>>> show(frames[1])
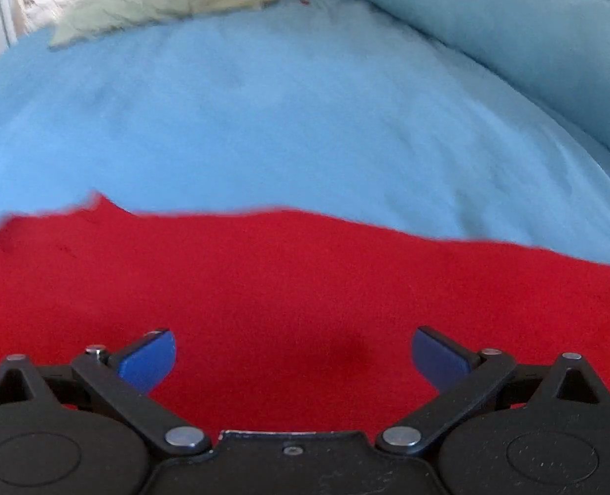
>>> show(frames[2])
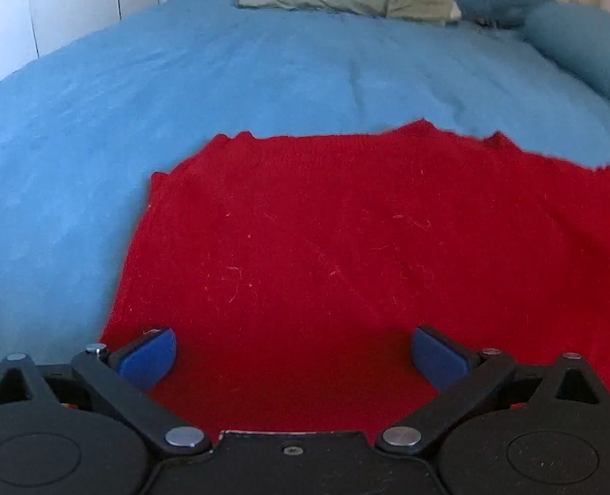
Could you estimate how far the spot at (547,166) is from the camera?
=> about 261 millimeters
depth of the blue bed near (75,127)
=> about 274 millimeters
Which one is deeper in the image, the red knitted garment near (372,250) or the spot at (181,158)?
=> the spot at (181,158)
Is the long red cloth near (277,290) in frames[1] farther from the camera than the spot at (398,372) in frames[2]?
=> yes
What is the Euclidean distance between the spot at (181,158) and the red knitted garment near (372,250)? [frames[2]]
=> about 145 millimeters
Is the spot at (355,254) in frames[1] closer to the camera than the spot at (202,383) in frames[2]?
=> no
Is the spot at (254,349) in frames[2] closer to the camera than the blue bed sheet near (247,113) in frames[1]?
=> yes
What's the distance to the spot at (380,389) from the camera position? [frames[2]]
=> about 128 millimeters
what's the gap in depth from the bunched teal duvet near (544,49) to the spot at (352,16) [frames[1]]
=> about 365 millimeters
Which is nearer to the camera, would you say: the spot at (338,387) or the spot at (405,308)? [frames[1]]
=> the spot at (338,387)
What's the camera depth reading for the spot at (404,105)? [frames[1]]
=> about 345 millimeters
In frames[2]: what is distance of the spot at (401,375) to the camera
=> about 132 millimeters
